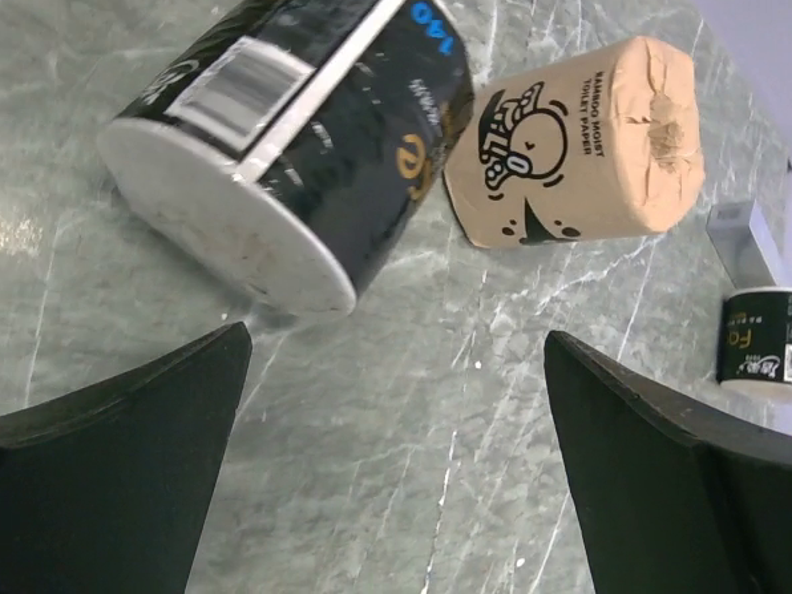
Q1. Suppose a person claims the tan-brown paper towel roll near (580, 148) is closer to the lens than the black-wrapped roll near (287, 145). Is that person right or wrong?
A1. Wrong

Q2. If this photo were flipped left-to-right, would the black-wrapped roll near (287, 145) be to the right or left of the tan-brown paper towel roll near (580, 148)?
A2. Right

Q3. Moving sideways, through which edge could the tan-brown paper towel roll near (580, 148) leave the frame only after the longer trip: right or left?
A3. Left

Q4. Suppose a cable pulls the tan-brown paper towel roll near (580, 148) and the black-wrapped roll near (287, 145) toward the lens at the same speed. Does the black-wrapped roll near (287, 145) arrive first?
A4. Yes

